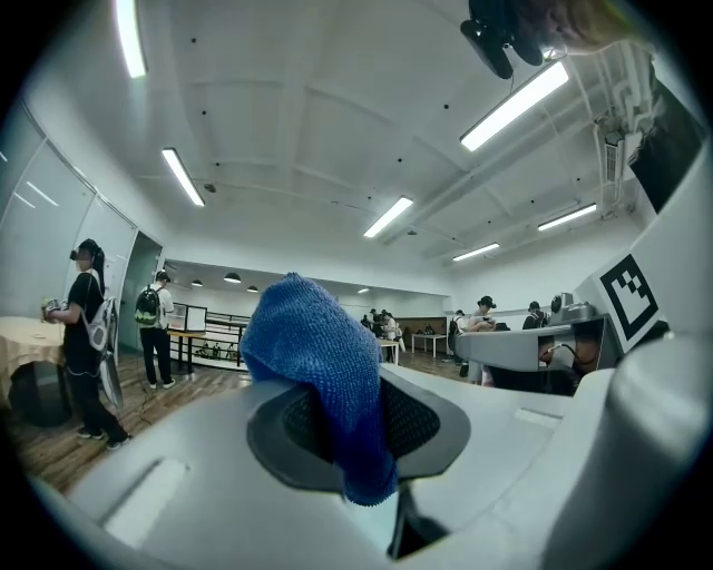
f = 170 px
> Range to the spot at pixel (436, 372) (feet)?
About 11.9 ft
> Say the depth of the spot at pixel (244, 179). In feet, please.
About 8.7 ft
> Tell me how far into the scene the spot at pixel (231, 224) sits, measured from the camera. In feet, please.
About 10.6 ft
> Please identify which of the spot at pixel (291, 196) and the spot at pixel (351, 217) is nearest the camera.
The spot at pixel (291, 196)
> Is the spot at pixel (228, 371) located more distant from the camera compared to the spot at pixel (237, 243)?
No
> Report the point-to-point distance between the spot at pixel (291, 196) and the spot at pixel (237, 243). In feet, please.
About 5.2 ft
